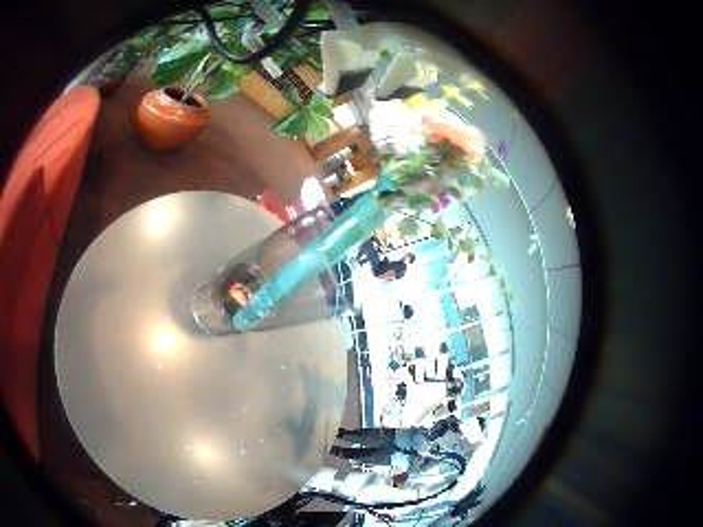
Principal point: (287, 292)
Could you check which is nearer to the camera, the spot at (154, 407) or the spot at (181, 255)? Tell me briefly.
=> The spot at (154, 407) is in front.
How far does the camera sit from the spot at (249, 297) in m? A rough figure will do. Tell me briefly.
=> Looks like 0.17 meters.
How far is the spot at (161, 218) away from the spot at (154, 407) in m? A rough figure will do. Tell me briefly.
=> Best guess: 0.32 meters.
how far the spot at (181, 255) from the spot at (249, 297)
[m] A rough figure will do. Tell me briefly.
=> 0.19 meters or so.
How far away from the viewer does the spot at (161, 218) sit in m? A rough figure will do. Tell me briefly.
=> Somewhere near 0.24 meters.
